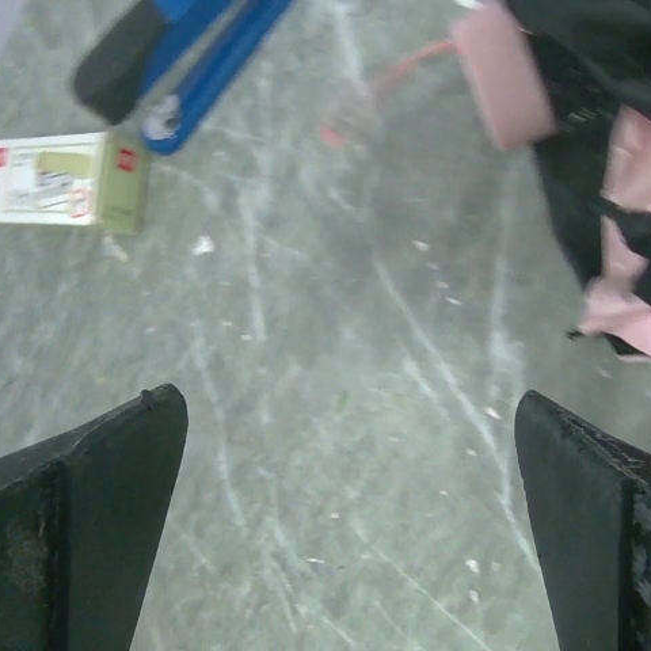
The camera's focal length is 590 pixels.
What distance along the pointing axis separates the jaws from the small blue stapler at (136, 53)?
A. 21.0 centimeters B. 29.5 centimeters C. 15.0 centimeters D. 10.7 centimeters
Answer: A
My fingers vs the small blue stapler at (136, 53): how far apart, left to right?
A. right 11.5 centimeters B. left 11.5 centimeters
Answer: B
